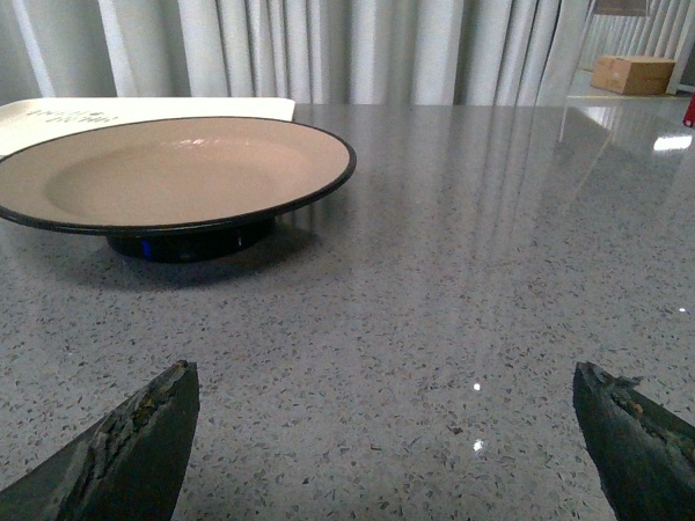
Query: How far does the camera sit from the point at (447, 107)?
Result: 68.7 cm.
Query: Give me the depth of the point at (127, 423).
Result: 7.5 cm.
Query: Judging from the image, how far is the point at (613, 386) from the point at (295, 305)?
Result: 16.9 cm.
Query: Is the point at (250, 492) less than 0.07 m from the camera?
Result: No.
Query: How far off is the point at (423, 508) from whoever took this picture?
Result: 14.3 cm.
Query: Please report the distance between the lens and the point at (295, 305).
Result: 23.9 cm.
